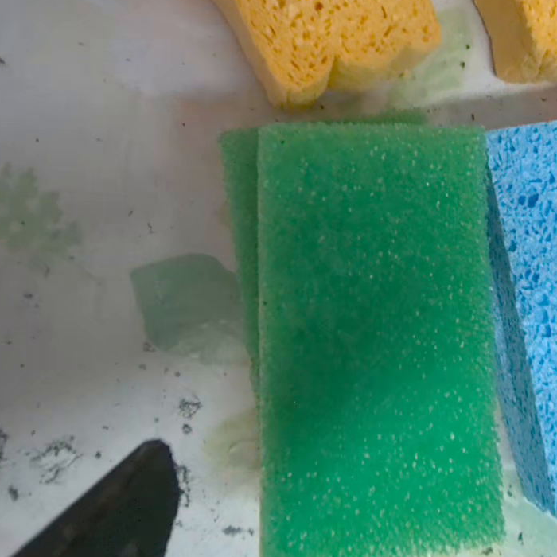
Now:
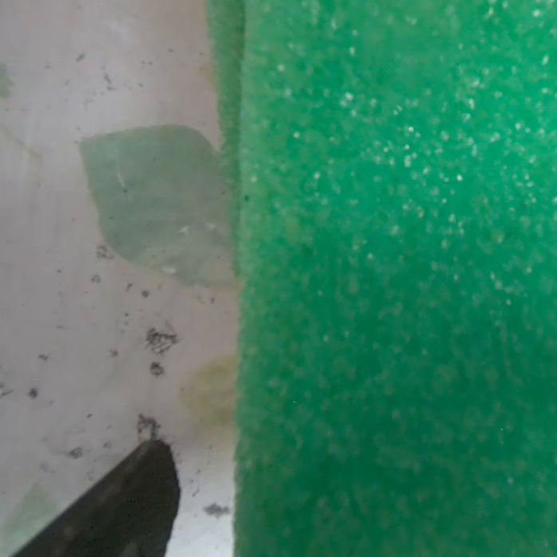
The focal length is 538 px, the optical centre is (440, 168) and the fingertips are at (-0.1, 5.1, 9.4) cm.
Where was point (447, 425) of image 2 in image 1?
[392, 433]
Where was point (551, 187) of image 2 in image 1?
[446, 279]
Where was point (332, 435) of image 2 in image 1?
[321, 445]
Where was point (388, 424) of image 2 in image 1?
[355, 435]
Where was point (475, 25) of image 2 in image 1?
[395, 187]
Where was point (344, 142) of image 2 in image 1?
[321, 263]
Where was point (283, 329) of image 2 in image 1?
[289, 381]
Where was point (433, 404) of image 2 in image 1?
[382, 420]
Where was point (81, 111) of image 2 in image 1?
[131, 249]
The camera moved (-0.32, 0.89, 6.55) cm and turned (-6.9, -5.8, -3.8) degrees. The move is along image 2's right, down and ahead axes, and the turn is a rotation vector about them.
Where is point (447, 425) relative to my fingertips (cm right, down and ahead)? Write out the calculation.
In image 1: (392, 433)
Lens distortion: small, but non-square pixels can throw off triangulation
Depth by eye ≈ 9.1 cm
Right of the camera ≈ 0.1 cm
Down from the camera ≈ 4.1 cm
From the fingertips = (right, down, depth) − fingertips = (0.1, 4.1, 9.1) − (-0.1, 5.1, 9.4) = (0.2, -1.0, -0.3) cm
Would closing now pinch that exact spot? maybe
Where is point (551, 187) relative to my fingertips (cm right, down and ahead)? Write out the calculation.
In image 1: (446, 279)
Lens distortion: small
Corrected for the turn = (446, 279) rotated by (6.9, 5.8, 3.8) degrees = (495, 215)
Disparity in x = 495 − 551 = -56 px
Pixels from centre = 495 − 440 = 55 px
Depth = (focal length × move right − pixels from centre × move ahead) / disparity = (538 × (-0.32) − 55 × 6.55) / (-56) = (-172.16 − 360.25) / (-56) = -532.41 / (-56) = 9.5 cm
Right of the camera = (x − centre x) × depth / focal length = (551 − 440) × 9.5 / 538 = 2.0 cm
Down from the camera = (y − centre y) × depth / focal length = (187 − 168) × 9.5 / 538 = 0.3 cm
From the fingertips = (right, down, depth) − fingertips = (2.0, 0.3, 9.5) − (-0.1, 5.1, 9.4) = (2.1, -4.8, 0.1) cm
Would closing now pinch that exact spot? no
